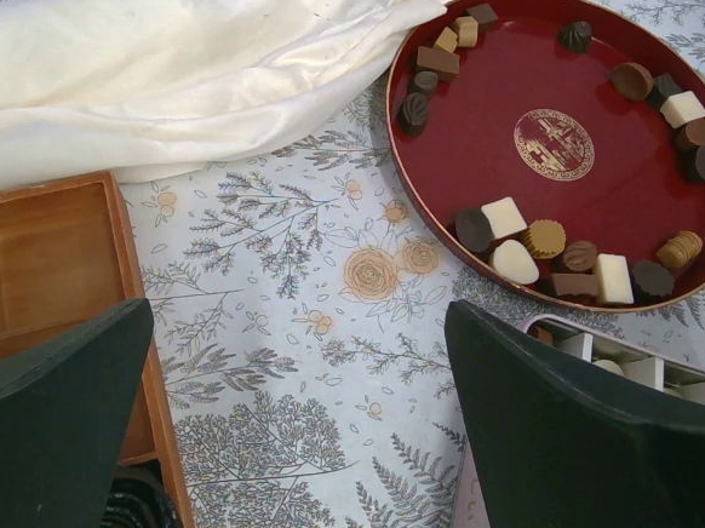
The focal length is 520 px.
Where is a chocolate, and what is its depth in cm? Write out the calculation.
Pixel: (630, 76)
Endpoints: (617, 65), (647, 95)
Size in the image = √((647 − 617)² + (95 − 65)²) = 42 px
Real size ≈ 3.7 cm
Depth = focal length × real size ÷ size in the image = 520 × 3.7 ÷ 42 = 45.8 cm
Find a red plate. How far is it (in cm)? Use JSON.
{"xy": [623, 201], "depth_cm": 41.9}
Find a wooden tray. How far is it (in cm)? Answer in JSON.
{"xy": [3, 267], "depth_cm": 34.4}
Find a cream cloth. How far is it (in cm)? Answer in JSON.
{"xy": [170, 68], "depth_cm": 38.6}
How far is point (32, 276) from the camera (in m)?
0.342
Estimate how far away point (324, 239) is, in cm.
38.0
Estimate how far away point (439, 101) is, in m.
0.436
